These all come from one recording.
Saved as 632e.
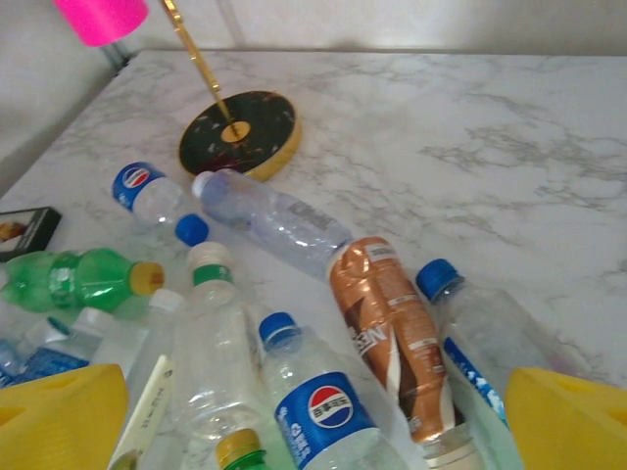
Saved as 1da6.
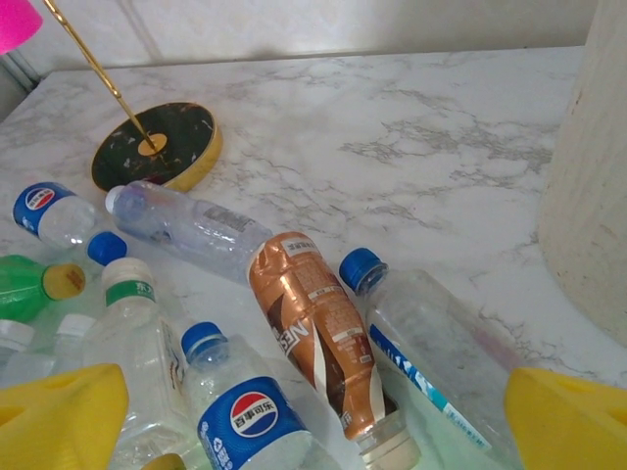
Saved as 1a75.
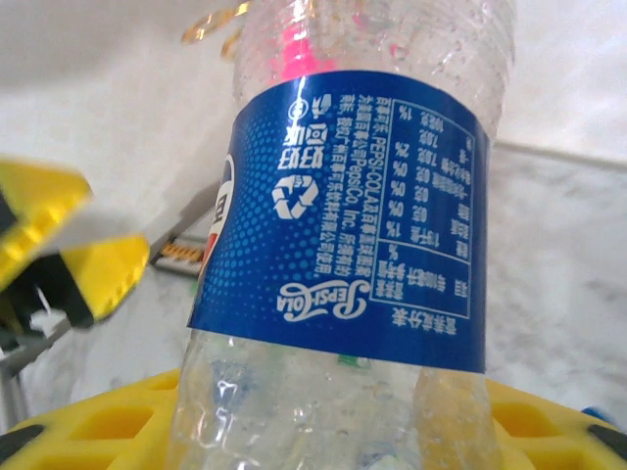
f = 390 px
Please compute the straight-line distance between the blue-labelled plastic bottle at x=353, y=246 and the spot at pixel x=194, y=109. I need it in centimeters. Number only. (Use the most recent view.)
71.0

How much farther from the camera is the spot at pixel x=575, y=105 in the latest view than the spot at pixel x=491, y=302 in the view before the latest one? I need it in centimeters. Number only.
16.2

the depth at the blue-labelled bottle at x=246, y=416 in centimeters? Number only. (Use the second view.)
21.5

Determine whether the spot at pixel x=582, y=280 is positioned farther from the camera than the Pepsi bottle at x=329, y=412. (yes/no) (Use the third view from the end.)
yes

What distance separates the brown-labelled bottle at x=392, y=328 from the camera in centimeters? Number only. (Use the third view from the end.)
24.9

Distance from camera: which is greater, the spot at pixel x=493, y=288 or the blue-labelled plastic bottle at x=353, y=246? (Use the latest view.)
spot at pixel x=493, y=288

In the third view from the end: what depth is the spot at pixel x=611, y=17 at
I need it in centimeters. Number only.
39.4

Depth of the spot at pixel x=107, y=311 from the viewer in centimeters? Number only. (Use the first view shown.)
35.9

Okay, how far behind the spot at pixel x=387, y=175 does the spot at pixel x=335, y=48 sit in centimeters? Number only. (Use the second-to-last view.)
13.6

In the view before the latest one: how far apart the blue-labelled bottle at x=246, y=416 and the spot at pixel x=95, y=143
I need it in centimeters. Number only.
44.3

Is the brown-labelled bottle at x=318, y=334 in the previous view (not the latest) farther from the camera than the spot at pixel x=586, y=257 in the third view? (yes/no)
no

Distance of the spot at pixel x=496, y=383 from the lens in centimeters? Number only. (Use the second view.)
20.6

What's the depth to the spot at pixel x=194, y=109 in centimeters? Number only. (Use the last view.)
69.2

